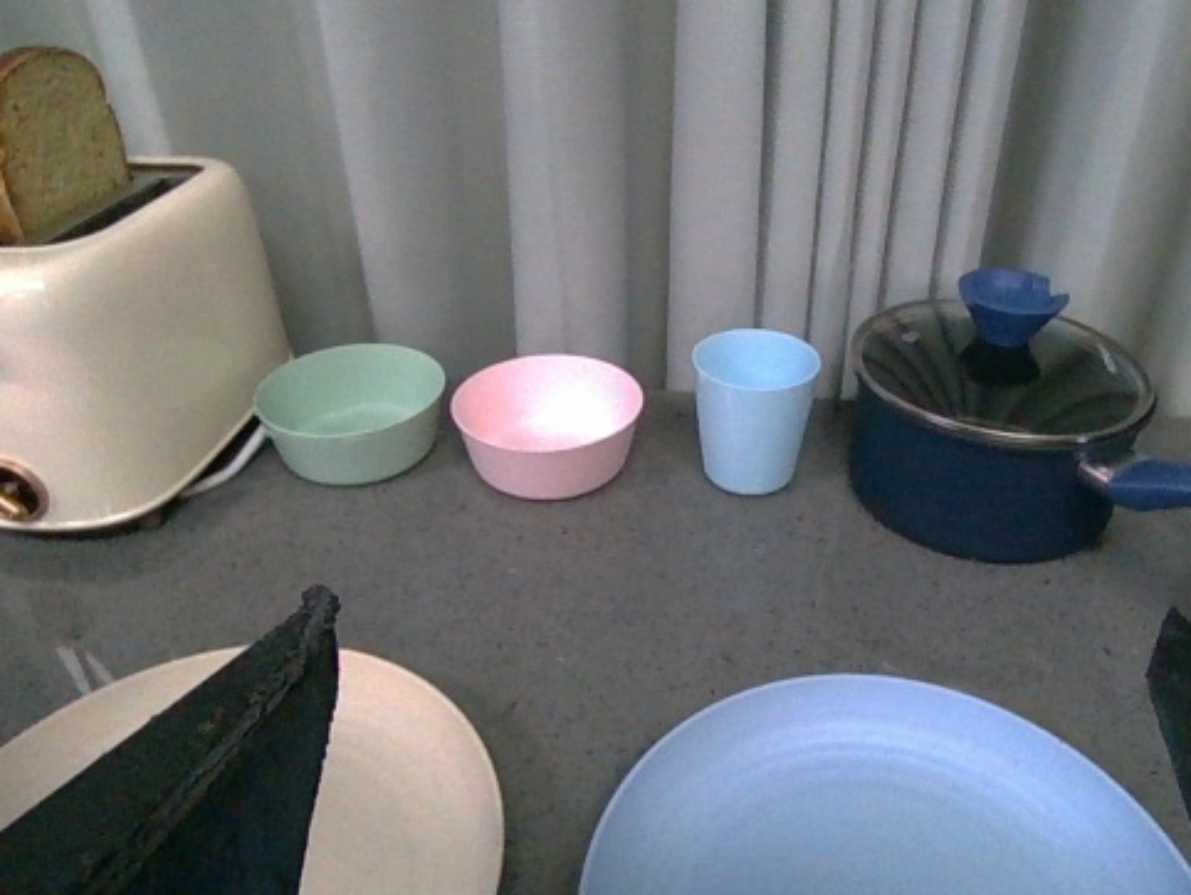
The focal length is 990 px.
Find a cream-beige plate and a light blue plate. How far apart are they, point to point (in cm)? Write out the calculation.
Cream-beige plate: pixel (386, 812), depth ≈ 38.7 cm
Light blue plate: pixel (903, 851), depth ≈ 38.3 cm
Gap in the image plane ≈ 20.4 cm
Depth gap = 38.7 − 38.3 = 0.4 cm
Total distance = √(gap in the image plane² + depth gap²) = √(20.4² + 0.4²) = 20.4 cm
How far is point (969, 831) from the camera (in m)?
0.39
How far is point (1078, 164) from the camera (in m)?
0.62
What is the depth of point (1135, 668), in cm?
48.1
